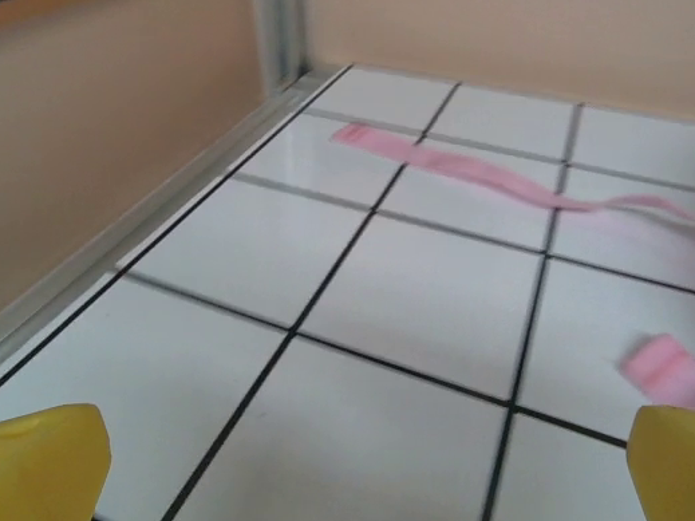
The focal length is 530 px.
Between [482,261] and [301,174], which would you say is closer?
[482,261]

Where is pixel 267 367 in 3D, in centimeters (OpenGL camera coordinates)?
(-3.4, -4.6, -22.9)

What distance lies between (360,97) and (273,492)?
32.4cm

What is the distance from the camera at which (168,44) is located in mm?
371

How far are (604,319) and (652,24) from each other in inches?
10.74

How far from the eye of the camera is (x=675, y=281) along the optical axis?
26.3 cm

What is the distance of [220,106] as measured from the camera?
17.41 inches

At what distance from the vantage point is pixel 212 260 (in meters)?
0.280

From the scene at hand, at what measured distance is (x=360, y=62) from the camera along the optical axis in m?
0.493

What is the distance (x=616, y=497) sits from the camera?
18.4 centimetres

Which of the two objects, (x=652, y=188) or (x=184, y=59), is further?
(x=184, y=59)

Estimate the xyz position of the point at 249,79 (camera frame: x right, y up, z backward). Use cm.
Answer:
(-8.8, 16.2, -47.1)

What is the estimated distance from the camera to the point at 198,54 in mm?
401

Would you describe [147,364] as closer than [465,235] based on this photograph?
Yes

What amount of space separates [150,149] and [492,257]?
0.253 m

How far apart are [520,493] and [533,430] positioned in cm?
2.6

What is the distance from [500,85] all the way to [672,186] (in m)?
0.181

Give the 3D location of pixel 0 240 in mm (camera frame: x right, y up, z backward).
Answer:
(-191, 11, -294)

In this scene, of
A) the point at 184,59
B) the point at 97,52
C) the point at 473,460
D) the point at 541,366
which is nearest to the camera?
the point at 473,460

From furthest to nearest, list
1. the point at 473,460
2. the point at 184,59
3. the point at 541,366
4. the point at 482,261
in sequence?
1. the point at 184,59
2. the point at 482,261
3. the point at 541,366
4. the point at 473,460

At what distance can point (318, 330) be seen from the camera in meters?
0.244

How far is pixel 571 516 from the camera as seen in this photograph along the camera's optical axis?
180mm

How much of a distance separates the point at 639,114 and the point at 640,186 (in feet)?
0.356
